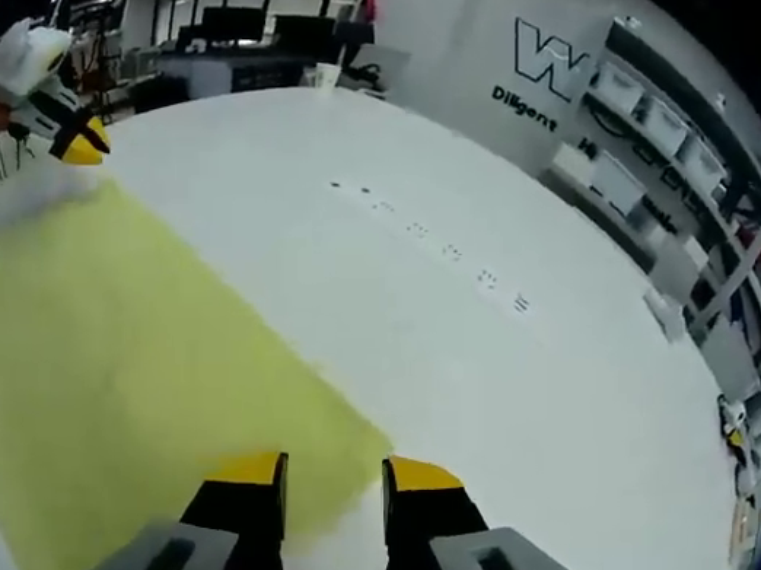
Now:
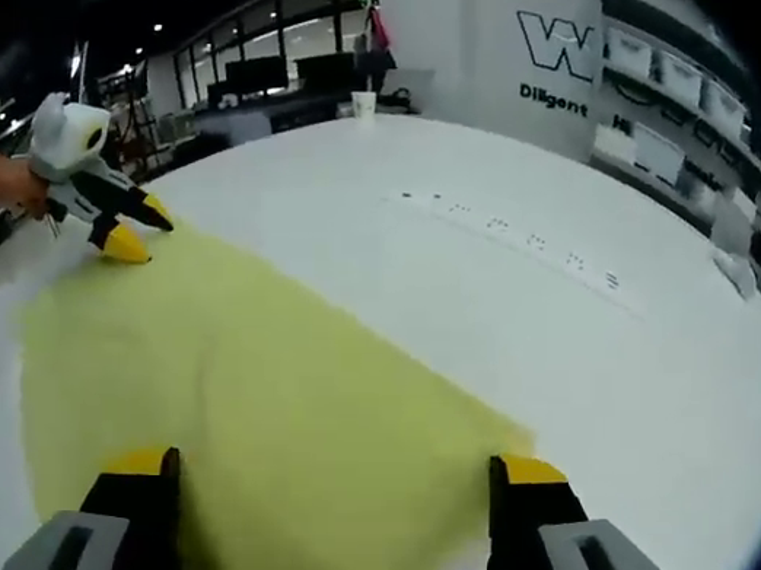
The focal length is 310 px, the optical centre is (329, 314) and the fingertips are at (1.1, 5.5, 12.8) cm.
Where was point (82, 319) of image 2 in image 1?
[15, 280]
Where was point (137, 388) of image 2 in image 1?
[63, 360]
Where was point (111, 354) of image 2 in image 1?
[40, 322]
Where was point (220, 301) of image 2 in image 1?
[142, 277]
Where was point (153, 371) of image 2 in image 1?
[77, 344]
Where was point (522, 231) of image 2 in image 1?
[440, 239]
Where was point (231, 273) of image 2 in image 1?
[155, 247]
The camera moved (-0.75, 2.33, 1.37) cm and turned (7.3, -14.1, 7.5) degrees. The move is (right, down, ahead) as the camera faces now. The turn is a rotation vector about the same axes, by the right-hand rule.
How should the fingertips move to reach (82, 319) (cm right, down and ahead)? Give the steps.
Same point in image 1: (15, 280)
Lens distortion: too large to triangulate
Estimated depth ≈ 20.7 cm
Right of the camera ≈ -21.6 cm
Down from the camera ≈ 0.4 cm
From the fingertips = (right, down, depth) − fingertips = (-21.6, 0.4, 20.7) − (1.1, 5.5, 12.8) = (-22.7, -5.1, 7.9) cm
Is that point where the fingertips would close? no
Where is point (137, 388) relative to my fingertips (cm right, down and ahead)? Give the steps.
Same point in image 1: (63, 360)
Lens distortion: too large to triangulate
Estimated depth ≈ 15.4 cm
Right of the camera ≈ -11.3 cm
Down from the camera ≈ 4.4 cm
From the fingertips = (right, down, depth) − fingertips = (-11.3, 4.4, 15.4) − (1.1, 5.5, 12.8) = (-12.4, -1.1, 2.6) cm
Is that point where the fingertips would close? no
